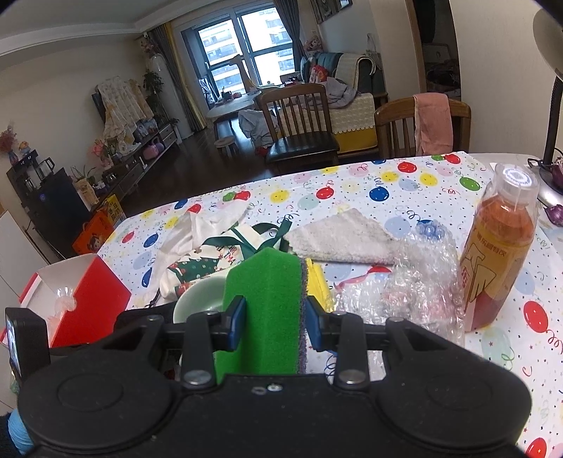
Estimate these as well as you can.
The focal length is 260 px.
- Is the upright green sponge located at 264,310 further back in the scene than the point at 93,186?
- nope
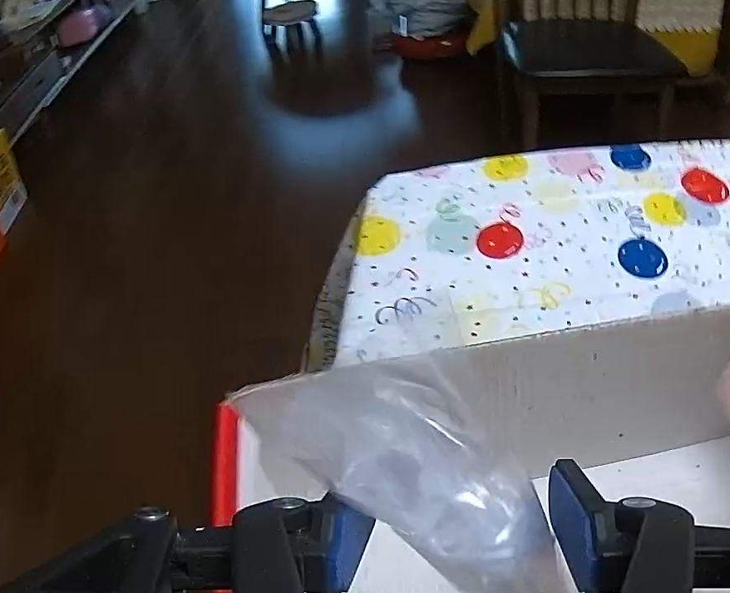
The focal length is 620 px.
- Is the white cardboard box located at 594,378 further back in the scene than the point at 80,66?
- nope
